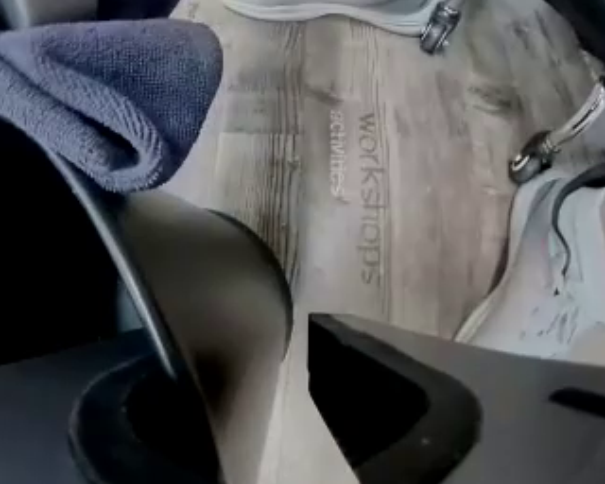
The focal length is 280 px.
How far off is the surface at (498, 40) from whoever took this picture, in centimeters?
31.9 centimeters.
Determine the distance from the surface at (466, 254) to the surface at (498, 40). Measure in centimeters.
32.6 centimeters.
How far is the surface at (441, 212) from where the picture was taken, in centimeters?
30.8 centimeters.
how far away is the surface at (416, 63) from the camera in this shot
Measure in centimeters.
31.5 centimeters.
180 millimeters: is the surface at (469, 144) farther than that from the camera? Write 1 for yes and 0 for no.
1
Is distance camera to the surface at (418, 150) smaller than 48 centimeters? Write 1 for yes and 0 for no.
1
